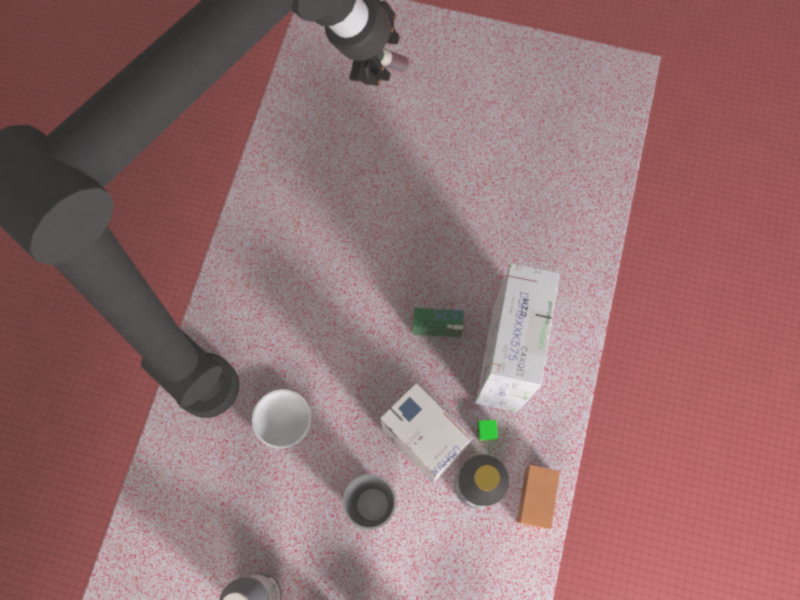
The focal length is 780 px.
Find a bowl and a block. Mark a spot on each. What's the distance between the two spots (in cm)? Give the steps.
Bowl: pixel (281, 419), depth ≈ 112.0 cm
Block: pixel (487, 430), depth ≈ 109.2 cm
Gap in the image plane ≈ 29.3 cm
Depth gap = 112.0 - 109.2 = 2.8 cm
Straight-line distance = sqrt(gap in the image plane^2 + depth gap^2) = sqrt(29.3^2 + 2.8^2) = 29.4 cm
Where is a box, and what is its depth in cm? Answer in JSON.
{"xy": [518, 338], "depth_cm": 93.8}
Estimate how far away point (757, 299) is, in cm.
206.5
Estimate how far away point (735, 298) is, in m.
2.067
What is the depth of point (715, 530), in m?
1.898
